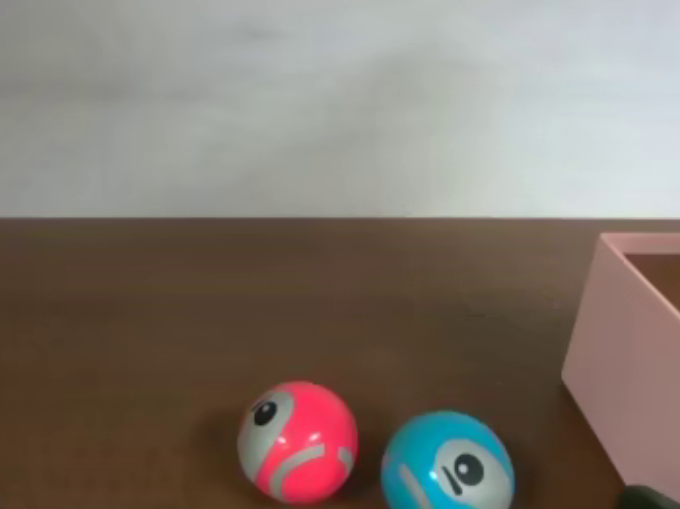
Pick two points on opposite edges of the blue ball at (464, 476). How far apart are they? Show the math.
Physical span ≈ 5.6 cm
Edges: (383, 476), (513, 476)
Span in the image = 513 - 383 = 130 px
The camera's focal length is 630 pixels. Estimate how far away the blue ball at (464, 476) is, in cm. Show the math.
Distance from the camera = focal length * physical span / span in the image = 630 * 5.6 / 130 = 27.1 cm
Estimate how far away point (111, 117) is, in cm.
57.2
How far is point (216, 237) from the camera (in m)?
0.579
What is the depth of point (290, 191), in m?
0.614
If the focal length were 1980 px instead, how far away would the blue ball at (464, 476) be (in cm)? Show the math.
Distance from the camera = focal length * physical span / span in the image = 1980 * 5.6 / 130 = 85.3 cm
